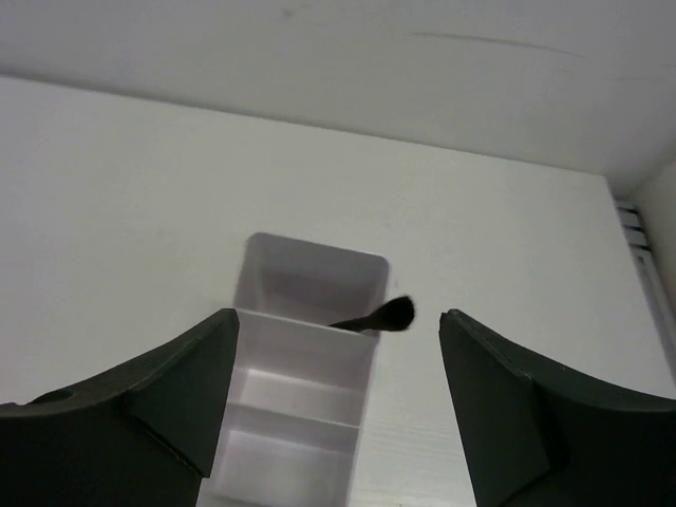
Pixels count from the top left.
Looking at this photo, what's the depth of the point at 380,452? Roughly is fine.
13 in
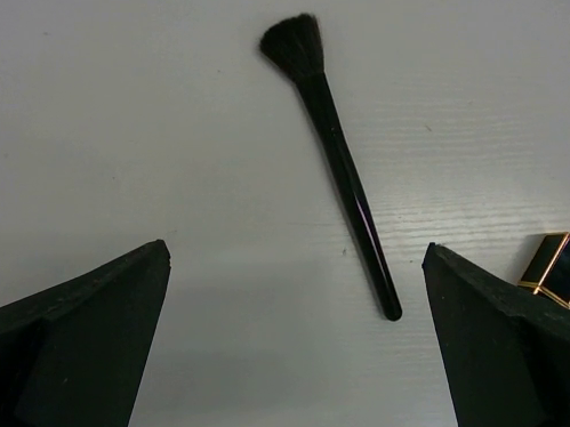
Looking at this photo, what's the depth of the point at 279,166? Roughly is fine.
11 in
